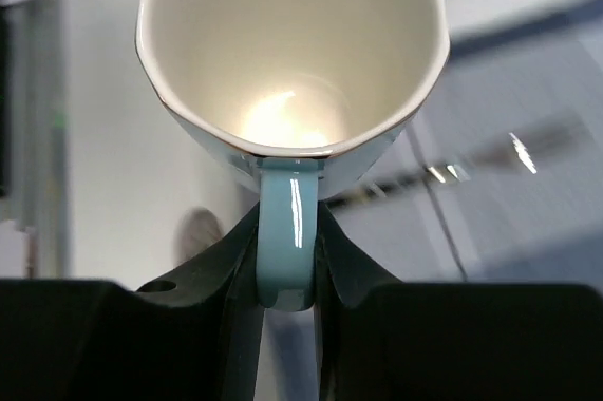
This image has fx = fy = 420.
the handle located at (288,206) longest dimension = 3.9 cm
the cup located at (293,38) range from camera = 15.8 cm
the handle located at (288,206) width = 1.5 cm
